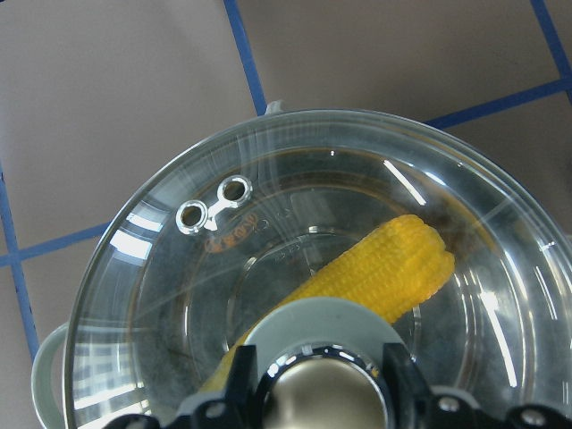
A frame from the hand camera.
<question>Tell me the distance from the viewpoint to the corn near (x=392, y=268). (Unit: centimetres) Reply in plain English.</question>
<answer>The distance between the lens and the corn near (x=392, y=268) is 23.0 cm.</answer>
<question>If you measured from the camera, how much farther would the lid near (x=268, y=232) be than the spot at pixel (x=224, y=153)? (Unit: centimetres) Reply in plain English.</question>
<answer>The range offset of the lid near (x=268, y=232) beyond the spot at pixel (x=224, y=153) is 7.0 cm.</answer>
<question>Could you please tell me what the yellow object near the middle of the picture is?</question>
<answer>An ear of corn</answer>
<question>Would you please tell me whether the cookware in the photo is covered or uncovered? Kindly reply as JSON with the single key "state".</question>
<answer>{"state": "covered"}</answer>
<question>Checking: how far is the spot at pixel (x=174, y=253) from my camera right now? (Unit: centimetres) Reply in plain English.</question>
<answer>The spot at pixel (x=174, y=253) lies at roughly 23.5 cm from the camera.</answer>
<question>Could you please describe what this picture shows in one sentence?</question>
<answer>A round piece of cookware with a clear glass lid sits on a tiled surface with blue lines, with a yellow ear of corn visible through the glass and part of a gripper at the bottom edge.</answer>
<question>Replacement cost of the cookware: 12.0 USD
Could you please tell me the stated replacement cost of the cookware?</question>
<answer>The stated replacement cost is 12.0 USD.</answer>
